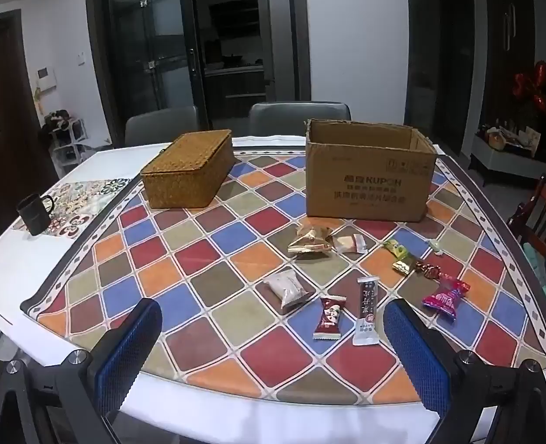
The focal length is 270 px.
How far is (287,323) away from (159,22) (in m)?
1.983

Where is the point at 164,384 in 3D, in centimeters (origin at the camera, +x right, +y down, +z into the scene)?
(-13.2, 19.8, 26.6)

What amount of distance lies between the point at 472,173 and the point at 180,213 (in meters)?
2.711

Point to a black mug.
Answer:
(34, 213)

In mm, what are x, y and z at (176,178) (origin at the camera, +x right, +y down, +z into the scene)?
(-202, -90, 531)

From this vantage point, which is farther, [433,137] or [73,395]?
[433,137]

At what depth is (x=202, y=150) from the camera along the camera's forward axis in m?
0.600

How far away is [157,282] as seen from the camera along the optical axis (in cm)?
40.3

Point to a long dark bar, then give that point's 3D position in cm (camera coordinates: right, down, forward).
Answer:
[365,316], at (11.8, 12.0, 31.4)

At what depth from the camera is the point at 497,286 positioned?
1.069ft

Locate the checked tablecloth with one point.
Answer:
(228,277)

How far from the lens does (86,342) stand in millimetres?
303

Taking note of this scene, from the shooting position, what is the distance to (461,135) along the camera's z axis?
235.0 cm

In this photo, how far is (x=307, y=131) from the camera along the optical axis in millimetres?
465

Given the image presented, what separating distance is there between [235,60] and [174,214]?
357.2cm

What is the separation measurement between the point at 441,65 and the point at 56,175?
447.6 centimetres

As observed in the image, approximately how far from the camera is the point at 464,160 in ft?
7.588

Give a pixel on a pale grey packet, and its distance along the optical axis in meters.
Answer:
(288, 288), 0.350 meters

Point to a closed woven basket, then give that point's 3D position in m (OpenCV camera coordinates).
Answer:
[188,171], at (-0.169, -0.102, 0.517)

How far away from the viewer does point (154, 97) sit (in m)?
1.710

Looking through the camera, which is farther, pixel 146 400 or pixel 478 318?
pixel 478 318

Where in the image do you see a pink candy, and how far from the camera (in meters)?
[447,296], 0.303 meters

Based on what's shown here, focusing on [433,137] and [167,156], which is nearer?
[167,156]
